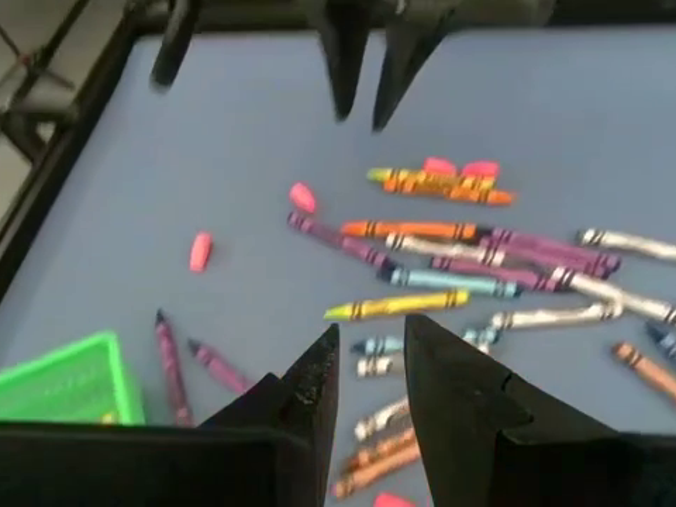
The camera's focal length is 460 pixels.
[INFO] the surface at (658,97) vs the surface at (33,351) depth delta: 8 centimetres
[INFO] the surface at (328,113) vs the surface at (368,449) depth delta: 15 centimetres
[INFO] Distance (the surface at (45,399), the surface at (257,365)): 12 centimetres
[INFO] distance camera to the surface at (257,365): 28 centimetres
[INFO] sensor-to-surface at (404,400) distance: 26 centimetres
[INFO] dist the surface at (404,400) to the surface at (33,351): 25 centimetres
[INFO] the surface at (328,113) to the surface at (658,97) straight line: 27 centimetres
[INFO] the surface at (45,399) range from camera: 25 centimetres
